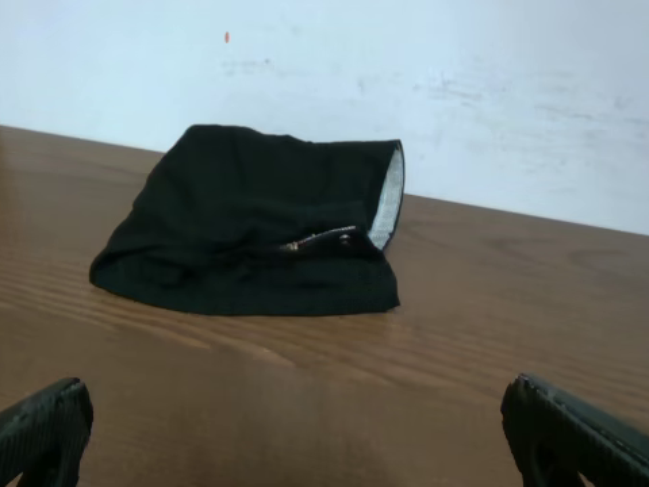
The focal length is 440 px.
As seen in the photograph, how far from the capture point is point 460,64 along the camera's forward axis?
0.532 m

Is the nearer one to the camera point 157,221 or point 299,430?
point 299,430

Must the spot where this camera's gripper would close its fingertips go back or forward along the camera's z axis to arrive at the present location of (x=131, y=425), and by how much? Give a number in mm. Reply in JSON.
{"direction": "forward", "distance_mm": 166}

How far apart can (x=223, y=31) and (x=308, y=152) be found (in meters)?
0.194

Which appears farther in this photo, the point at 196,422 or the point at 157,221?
the point at 157,221

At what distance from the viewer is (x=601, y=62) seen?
520mm

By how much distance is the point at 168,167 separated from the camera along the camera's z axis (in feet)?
1.474

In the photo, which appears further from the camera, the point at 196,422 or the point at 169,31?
the point at 169,31

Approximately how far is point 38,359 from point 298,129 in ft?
1.345

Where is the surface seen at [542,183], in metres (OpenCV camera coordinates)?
(0.289, -0.080, 0.599)

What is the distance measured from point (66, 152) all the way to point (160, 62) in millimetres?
181

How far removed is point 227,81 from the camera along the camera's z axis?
564 mm

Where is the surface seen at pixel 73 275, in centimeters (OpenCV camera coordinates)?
(-22.0, 2.8, 37.1)

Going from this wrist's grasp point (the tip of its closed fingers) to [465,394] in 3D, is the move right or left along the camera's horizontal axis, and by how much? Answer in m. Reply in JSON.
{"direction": "right", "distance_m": 0.109}

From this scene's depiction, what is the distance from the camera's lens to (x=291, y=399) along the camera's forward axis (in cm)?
29.7

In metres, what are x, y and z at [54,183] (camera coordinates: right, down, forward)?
(-0.323, -0.072, 0.505)

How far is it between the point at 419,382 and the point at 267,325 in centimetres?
12.6

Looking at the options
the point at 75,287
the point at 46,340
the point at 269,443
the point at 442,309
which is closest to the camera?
the point at 269,443

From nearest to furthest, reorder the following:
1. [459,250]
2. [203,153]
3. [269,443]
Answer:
[269,443], [203,153], [459,250]

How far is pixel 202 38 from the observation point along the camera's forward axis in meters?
0.539

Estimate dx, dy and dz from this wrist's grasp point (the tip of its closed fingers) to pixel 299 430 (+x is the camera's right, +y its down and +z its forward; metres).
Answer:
(-0.010, 0.085, 0.183)

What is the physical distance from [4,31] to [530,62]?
0.672 meters

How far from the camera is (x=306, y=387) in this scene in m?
0.308

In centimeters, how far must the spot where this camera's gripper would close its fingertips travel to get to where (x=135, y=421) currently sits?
21.6

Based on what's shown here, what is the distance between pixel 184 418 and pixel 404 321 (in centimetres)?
20.1

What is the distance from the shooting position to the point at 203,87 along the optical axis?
22.44 inches

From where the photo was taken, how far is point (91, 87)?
584 millimetres
